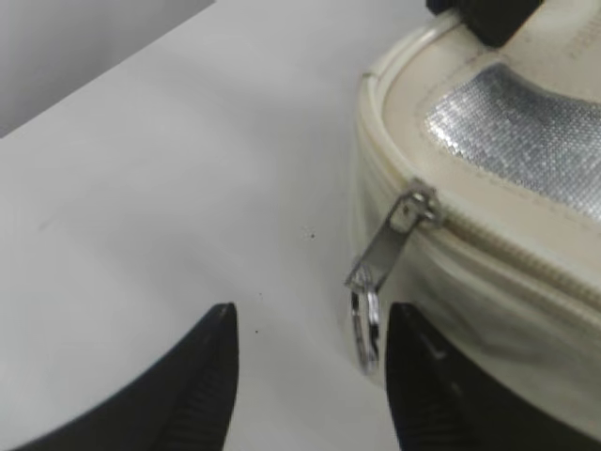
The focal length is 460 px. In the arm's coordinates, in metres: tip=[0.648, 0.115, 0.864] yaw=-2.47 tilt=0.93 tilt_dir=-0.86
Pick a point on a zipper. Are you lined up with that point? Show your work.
Zipper: pixel (512, 252)
Going straight down, the gripper lands at: (318, 402)
Offset right in the picture ≈ 0.040 m
Offset up in the picture ≈ 0.002 m
Picture right, in the arm's axes = (cos(yaw), sin(yaw)) = (cos(-2.47), sin(-2.47)) = (-0.783, -0.622)
Picture up, in the arm's axes = (-sin(yaw), cos(yaw)) = (0.622, -0.783)
Move = offset right × picture right + offset up × picture up = 0.040 × (-0.783, -0.622) + 0.002 × (0.622, -0.783) = (-0.030, -0.026) m
Target = tip + move = (0.648, 0.115) + (-0.030, -0.026) = (0.618, 0.089) m
Distance to move = √((-0.030)² + (-0.026)²) = 0.040 m
Lined up (within 0.02 m)? 0.040 ≥ 0.02, so no
